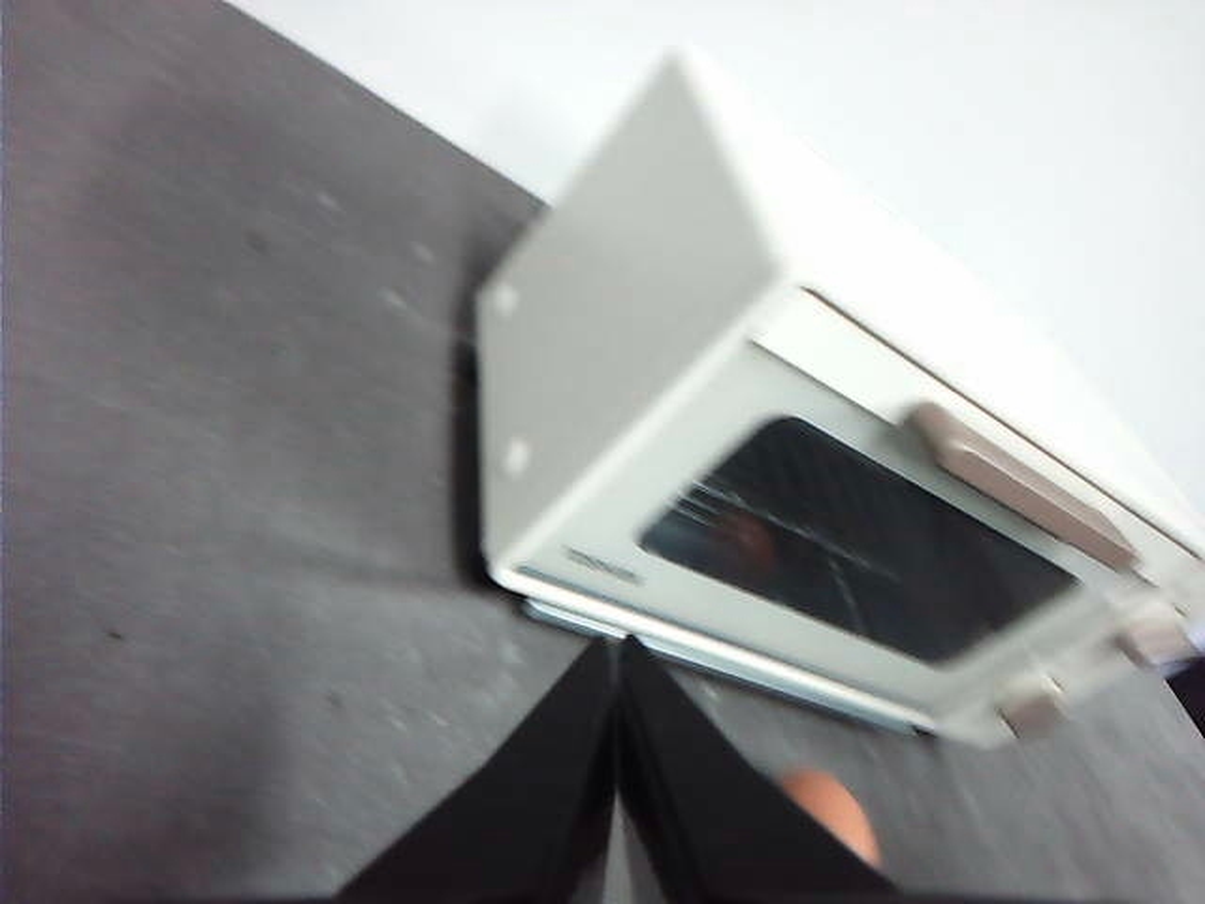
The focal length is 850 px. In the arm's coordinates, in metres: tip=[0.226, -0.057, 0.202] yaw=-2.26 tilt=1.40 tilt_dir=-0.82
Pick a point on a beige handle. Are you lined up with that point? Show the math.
Beige handle: pixel (961, 451)
Going straight down, the gripper lands: below the image
Offset right in the image ≈ 0.132 m
Offset up in the image ≈ 0.156 m
Image right, in the arm's axes = (cos(yaw), sin(yaw)) = (cos(-2.26), sin(-2.26)) = (-0.636, -0.772)
Image up, in the arm's axes = (-sin(yaw), cos(yaw)) = (0.772, -0.636)
Move = offset right × image right + offset up × image up = 0.132 × (-0.636, -0.772) + 0.156 × (0.772, -0.636) = (0.036, -0.201) m
Goal = tip + move = (0.226, -0.057) + (0.036, -0.201) = (0.262, -0.258) m
Distance to move = √(0.036² + (-0.201)²) = 0.204 m
Lined up (within 0.02 m)? 0.204 ≥ 0.02, so no
